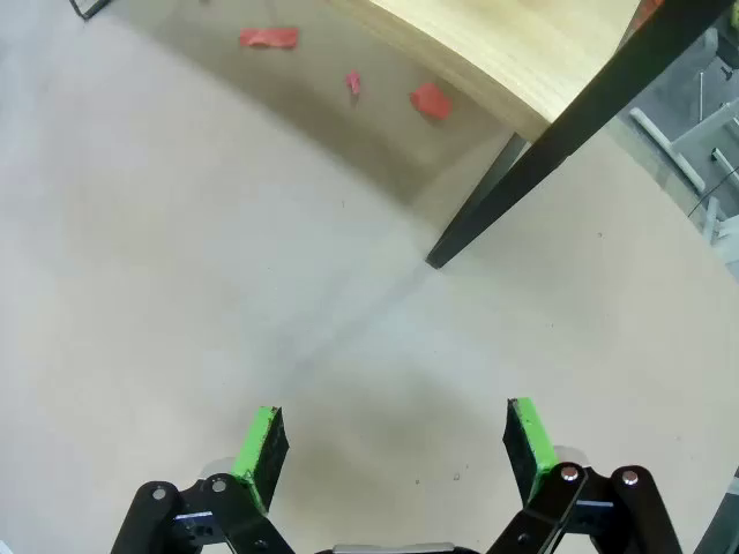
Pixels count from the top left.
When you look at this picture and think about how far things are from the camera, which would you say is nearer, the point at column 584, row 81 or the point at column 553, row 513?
The point at column 553, row 513

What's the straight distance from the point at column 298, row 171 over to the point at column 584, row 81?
20 centimetres

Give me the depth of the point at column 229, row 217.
26 centimetres

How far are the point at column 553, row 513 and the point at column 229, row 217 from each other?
25 centimetres

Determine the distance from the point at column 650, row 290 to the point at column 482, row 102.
26 centimetres

